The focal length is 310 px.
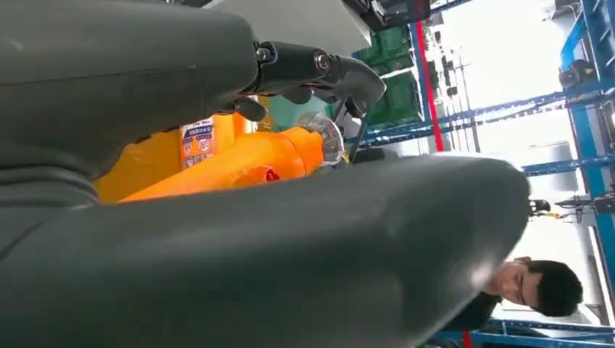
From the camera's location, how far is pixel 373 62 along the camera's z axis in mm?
2319

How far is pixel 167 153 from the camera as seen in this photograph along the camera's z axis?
340 millimetres

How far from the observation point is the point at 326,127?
0.311m

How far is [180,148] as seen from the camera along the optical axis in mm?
347
